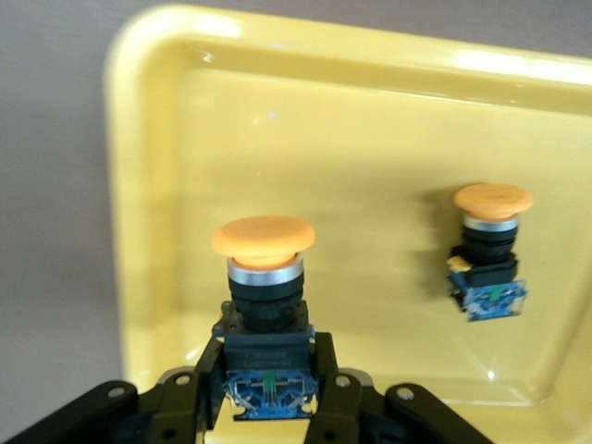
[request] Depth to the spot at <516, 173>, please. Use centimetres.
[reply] 22 cm
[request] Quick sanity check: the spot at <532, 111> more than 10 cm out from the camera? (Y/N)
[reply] Y
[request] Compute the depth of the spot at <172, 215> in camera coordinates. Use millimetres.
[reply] 210 mm
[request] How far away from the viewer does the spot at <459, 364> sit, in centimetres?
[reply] 27 cm
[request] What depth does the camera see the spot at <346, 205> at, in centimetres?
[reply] 22 cm
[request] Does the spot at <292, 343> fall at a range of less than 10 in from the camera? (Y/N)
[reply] Y
